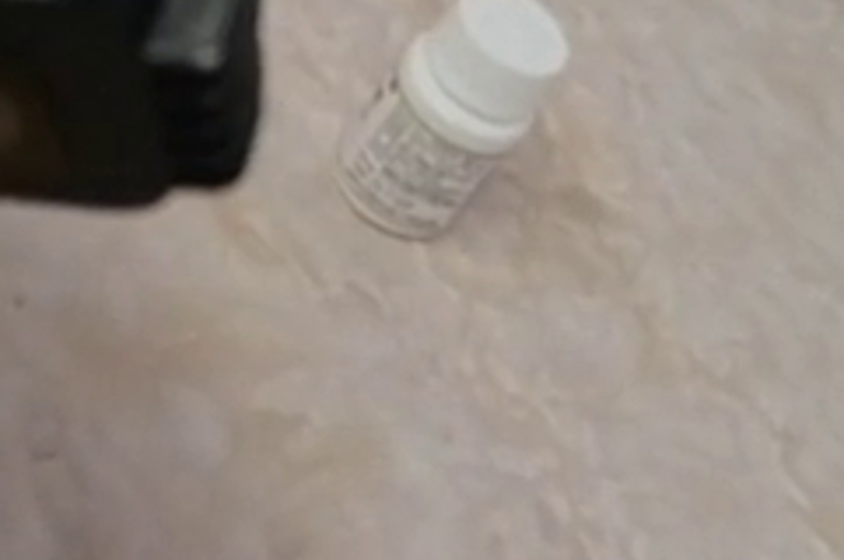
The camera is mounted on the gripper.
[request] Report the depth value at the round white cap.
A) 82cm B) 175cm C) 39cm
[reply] C
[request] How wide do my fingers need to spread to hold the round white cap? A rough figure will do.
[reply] 3cm
